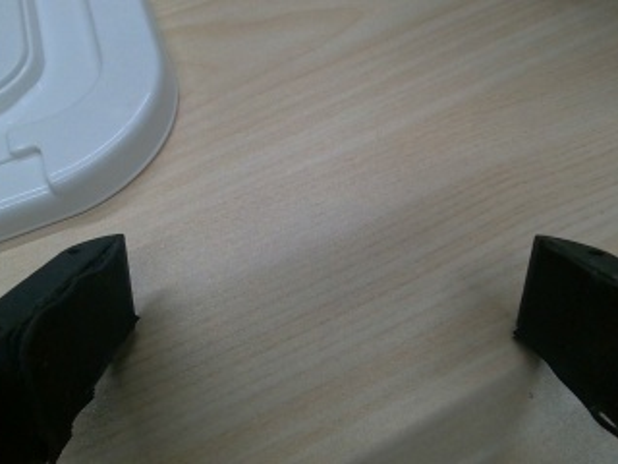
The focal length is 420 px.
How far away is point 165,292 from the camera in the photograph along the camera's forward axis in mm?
103

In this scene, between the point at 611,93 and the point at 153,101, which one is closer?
the point at 153,101

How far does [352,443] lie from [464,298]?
0.144 ft

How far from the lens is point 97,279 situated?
0.07m

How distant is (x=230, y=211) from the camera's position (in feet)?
0.37

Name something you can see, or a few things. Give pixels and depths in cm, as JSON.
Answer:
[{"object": "white plastic lid", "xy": [24, 107], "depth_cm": 11.7}]

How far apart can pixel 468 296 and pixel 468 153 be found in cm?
4.4

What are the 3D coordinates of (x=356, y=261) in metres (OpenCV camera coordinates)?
(0.012, 0.008, 0.109)

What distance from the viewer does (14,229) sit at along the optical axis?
0.10 metres

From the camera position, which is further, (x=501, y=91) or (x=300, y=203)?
(x=501, y=91)

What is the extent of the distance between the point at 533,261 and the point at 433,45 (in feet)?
0.30

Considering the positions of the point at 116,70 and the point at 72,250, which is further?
the point at 116,70

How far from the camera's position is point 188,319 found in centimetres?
10.0

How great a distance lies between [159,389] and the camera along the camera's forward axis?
93 millimetres

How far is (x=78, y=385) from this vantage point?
66 mm

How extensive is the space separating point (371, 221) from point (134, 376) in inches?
2.76

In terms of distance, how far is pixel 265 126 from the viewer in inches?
4.96

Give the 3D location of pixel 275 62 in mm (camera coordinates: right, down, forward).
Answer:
(-11, -56, 138)
